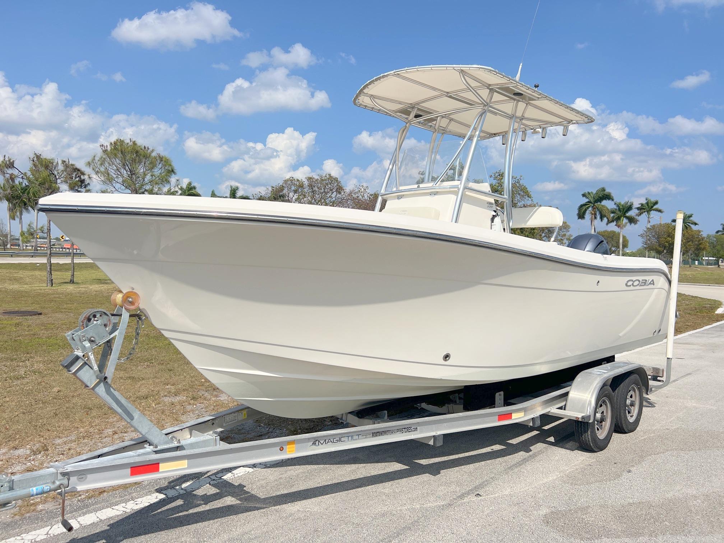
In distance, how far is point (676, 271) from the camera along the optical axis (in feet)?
16.5

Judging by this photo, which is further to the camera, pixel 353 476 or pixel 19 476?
pixel 353 476

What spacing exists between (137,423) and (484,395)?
8.49 ft

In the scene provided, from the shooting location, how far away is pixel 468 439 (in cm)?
448

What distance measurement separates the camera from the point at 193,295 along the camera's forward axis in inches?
117

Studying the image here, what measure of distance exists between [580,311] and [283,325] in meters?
2.46

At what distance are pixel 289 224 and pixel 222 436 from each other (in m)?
2.56

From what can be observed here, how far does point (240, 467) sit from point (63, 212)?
210cm

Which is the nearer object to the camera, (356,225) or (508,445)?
(356,225)

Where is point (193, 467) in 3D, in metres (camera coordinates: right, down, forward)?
(-0.90, 1.04, 2.78)

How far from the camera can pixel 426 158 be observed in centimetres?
488

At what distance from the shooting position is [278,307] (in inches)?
121

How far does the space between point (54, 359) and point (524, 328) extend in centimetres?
630

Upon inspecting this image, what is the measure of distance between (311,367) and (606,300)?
8.78 feet

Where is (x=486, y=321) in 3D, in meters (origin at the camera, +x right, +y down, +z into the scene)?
(0.85, 0.34, 3.57)

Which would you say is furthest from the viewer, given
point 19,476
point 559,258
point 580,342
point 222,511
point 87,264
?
point 87,264

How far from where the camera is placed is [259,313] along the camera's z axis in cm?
308

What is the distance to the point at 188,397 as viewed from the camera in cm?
559

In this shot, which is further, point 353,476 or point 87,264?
point 87,264

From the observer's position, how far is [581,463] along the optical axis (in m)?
3.96

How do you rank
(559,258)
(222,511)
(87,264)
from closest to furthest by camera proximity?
(222,511) → (559,258) → (87,264)

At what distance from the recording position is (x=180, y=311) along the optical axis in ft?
9.93

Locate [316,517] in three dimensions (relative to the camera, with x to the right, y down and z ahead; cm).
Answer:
(-27, 145, 307)
